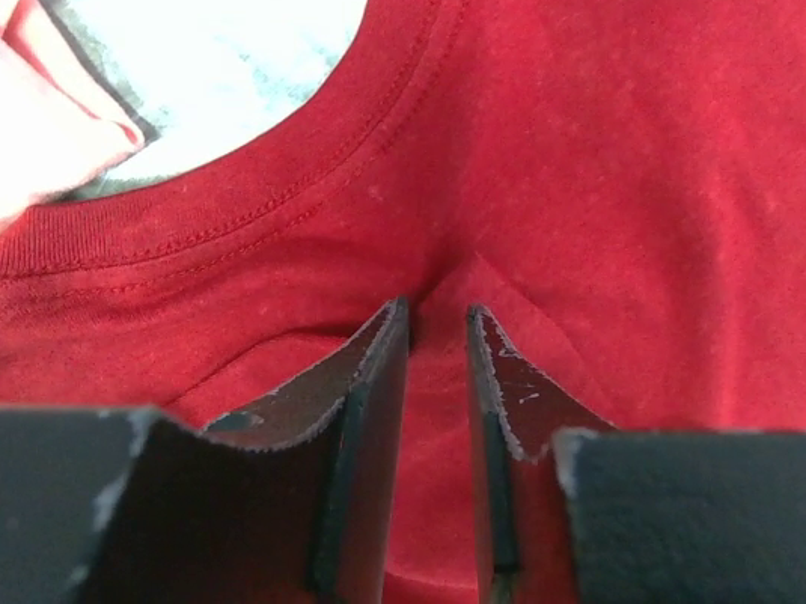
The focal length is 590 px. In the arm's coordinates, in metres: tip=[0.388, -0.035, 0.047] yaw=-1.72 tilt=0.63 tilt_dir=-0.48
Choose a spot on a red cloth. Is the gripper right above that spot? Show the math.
Red cloth: pixel (631, 115)
Where the gripper would land: (417, 274)
Error right in the picture ≈ 0.066 m
Error up in the picture ≈ 0.047 m
Picture right, in the arm's axes = (cos(yaw), sin(yaw)) = (cos(-1.72), sin(-1.72)) = (-0.149, -0.989)
Picture up, in the arm's axes = (-sin(yaw), cos(yaw)) = (0.989, -0.149)
Move = error right × picture right + error up × picture up = 0.066 × (-0.149, -0.989) + 0.047 × (0.989, -0.149) = (0.037, -0.072) m
Goal = tip + move = (0.388, -0.035) + (0.037, -0.072) = (0.425, -0.107) m
Distance to move = √(0.037² + (-0.072)²) = 0.081 m
Lined up (within 0.02 m)? 0.081 ≥ 0.02, so no
